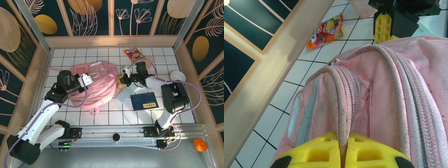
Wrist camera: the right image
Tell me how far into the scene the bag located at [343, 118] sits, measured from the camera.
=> From the viewpoint of this photo, the bag located at [343, 118] is 8.1 centimeters away.
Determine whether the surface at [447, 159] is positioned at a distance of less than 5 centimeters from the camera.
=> No
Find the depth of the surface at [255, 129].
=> The estimated depth of the surface at [255, 129] from the camera is 52.5 centimeters.
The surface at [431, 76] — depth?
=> The surface at [431, 76] is at a depth of 9.1 centimeters.
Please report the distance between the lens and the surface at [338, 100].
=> The surface at [338, 100] has a depth from the camera of 8.8 centimeters.
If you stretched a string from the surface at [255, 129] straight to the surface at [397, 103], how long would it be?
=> Going straight from the surface at [255, 129] to the surface at [397, 103] covers 55.6 centimeters.
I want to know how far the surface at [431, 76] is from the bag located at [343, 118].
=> The segment joining the surface at [431, 76] and the bag located at [343, 118] has a length of 5.8 centimeters.
